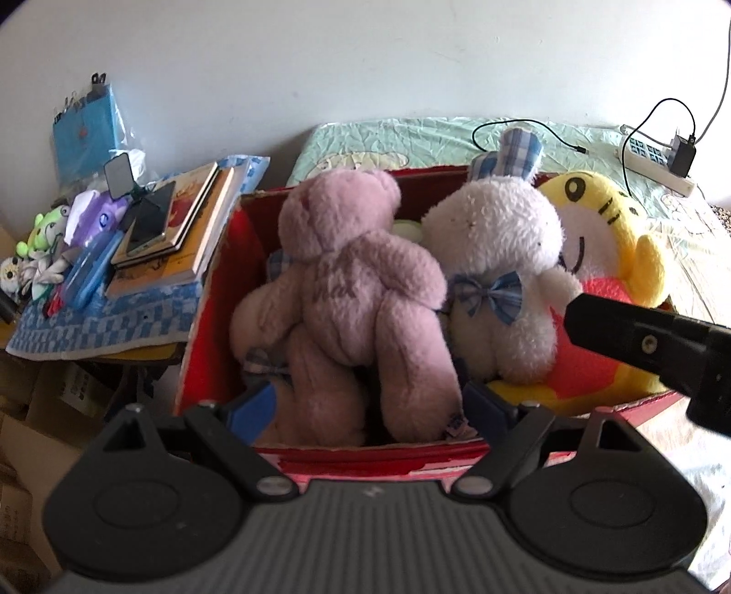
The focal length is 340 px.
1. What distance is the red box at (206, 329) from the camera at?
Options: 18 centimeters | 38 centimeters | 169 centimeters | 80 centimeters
18 centimeters
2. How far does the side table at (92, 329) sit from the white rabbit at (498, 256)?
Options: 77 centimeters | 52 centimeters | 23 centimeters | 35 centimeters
52 centimeters
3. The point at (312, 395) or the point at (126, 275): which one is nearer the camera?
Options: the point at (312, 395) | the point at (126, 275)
the point at (312, 395)
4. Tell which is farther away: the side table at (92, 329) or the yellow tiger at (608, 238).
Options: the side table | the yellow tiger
the side table
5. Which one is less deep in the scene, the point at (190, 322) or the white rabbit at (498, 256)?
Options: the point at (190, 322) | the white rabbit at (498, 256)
the white rabbit at (498, 256)
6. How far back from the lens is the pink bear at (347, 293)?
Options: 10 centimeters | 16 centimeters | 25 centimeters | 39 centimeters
16 centimeters
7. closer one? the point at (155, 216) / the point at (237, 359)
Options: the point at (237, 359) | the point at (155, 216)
the point at (237, 359)
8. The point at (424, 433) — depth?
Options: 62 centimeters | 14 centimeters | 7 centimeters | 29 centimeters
14 centimeters
